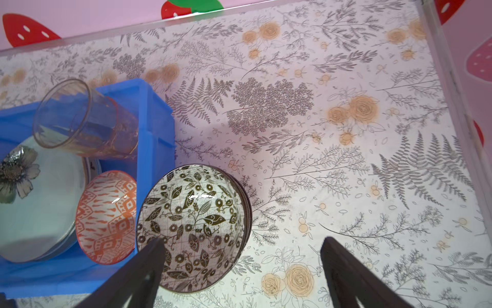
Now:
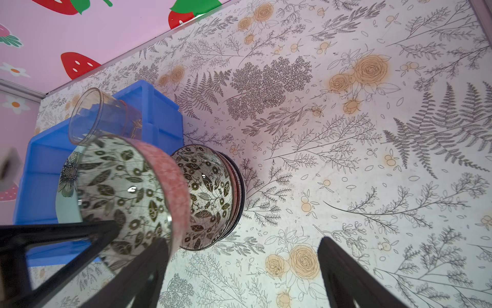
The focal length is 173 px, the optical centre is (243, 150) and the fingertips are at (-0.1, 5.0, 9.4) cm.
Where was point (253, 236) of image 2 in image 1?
[249, 255]
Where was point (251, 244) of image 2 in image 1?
[247, 263]
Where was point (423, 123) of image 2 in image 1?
[401, 161]
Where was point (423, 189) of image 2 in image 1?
[399, 217]
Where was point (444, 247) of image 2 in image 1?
[411, 266]
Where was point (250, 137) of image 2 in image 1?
[251, 154]
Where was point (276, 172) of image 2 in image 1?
[275, 192]
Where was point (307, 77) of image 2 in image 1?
[309, 104]
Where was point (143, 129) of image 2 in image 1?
[140, 137]
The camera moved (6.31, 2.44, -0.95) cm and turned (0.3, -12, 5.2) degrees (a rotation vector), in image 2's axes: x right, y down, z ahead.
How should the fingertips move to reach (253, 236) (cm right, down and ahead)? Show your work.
Match in image 1: (249, 255)
Lens distortion: small
Corrected for the turn = (249, 255) rotated by (-0.3, 12, -5.2) degrees = (296, 257)
Shift in x = 296 - 253 = 43 px
Pixels from centre = 296 - 243 = 53 px
Depth = (focal length · move right - pixels from centre · move ahead) / shift = (173 · 6.31 - 53 · (-0.95)) / 43 = (1091.63 - (-50.35)) / 43 = 1141.98 / 43 = 26.6 cm
Right of the camera ≈ 1.5 cm
Down from the camera ≈ 12.4 cm
From the fingertips = (right, down, depth) - fingertips = (1.5, 12.4, 26.6) - (-0.1, 5.0, 9.4) = (1.6, 7.4, 17.2) cm
Would the fingertips close on that exact spot? no
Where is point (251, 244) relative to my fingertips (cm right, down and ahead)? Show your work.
Match in image 1: (247, 263)
Lens distortion: small
Corrected for the turn = (247, 263) rotated by (-0.3, 12, -5.2) degrees = (295, 266)
Shift in x = 295 - 251 = 44 px
Pixels from centre = 295 - 243 = 52 px
Depth = (focal length · move right - pixels from centre · move ahead) / shift = (173 · 6.31 - 52 · (-0.95)) / 44 = (1091.63 - (-49.4)) / 44 = 1141.03 / 44 = 25.9 cm
Right of the camera ≈ 1.3 cm
Down from the camera ≈ 13.3 cm
From the fingertips = (right, down, depth) - fingertips = (1.3, 13.3, 25.9) - (-0.1, 5.0, 9.4) = (1.4, 8.3, 16.5) cm
Would the fingertips close on that exact spot? no
